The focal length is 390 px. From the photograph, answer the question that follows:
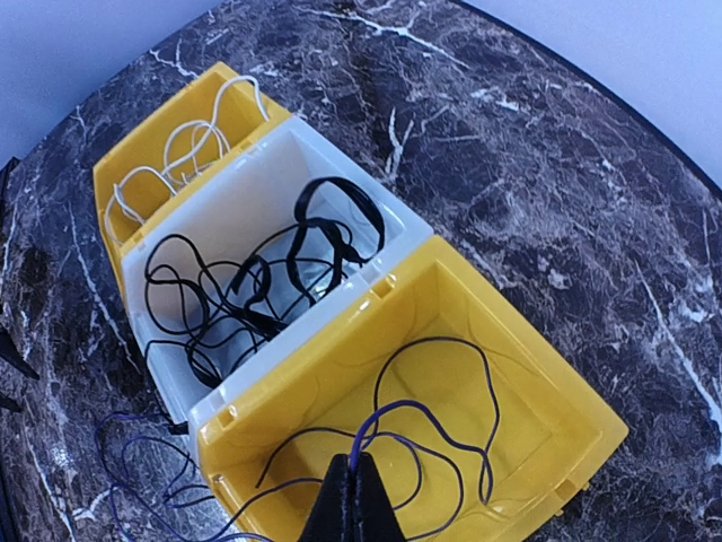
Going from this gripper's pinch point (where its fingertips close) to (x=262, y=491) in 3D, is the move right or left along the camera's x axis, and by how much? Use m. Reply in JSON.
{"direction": "left", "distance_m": 0.050}

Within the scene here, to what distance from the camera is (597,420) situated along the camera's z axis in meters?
0.12

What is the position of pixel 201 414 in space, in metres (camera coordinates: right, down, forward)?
(-0.068, 0.065, 0.159)

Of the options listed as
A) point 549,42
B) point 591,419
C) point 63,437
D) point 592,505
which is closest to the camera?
point 591,419

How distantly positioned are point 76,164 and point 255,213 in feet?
1.26

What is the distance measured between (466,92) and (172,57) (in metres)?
0.44

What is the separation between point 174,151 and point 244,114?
0.07 metres

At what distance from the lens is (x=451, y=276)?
0.521 ft

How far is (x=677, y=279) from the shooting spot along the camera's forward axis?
19.8cm

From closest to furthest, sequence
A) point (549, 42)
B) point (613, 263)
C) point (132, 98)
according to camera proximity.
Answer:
point (613, 263) < point (549, 42) < point (132, 98)

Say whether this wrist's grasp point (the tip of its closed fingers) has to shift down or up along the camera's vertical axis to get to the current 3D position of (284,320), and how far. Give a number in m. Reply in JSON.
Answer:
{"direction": "up", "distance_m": 0.020}

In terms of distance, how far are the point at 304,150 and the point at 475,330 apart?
13.9 cm

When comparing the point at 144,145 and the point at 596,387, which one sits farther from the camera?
the point at 144,145

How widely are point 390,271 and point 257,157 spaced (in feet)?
0.36

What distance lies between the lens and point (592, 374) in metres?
0.19

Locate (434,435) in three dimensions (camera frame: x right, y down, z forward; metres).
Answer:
(0.047, 0.092, 0.201)

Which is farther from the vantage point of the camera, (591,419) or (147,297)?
(147,297)

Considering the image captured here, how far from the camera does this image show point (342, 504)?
0.07 metres

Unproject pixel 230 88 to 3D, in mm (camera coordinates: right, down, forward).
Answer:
(-89, -136, 256)

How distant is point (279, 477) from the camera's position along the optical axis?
8.19 inches

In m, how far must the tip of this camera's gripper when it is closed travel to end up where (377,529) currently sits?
0.03

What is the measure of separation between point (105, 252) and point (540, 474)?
0.40 meters

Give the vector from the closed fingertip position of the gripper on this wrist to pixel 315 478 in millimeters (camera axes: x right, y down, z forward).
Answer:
(-21, 70, 113)

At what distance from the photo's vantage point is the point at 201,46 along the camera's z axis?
45.9 centimetres

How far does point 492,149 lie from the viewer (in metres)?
0.27

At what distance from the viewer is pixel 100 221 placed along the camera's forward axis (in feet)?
0.93

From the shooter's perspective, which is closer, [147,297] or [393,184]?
[147,297]
